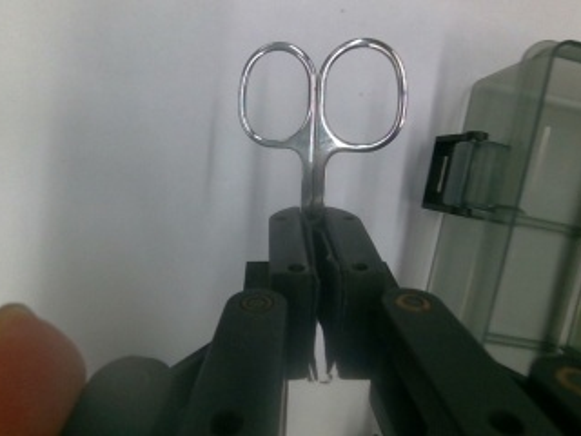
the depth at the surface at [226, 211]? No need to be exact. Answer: Around 145mm.
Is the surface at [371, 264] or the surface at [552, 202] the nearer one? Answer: The surface at [371, 264].
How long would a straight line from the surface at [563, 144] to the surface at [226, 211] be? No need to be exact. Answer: Around 132mm.
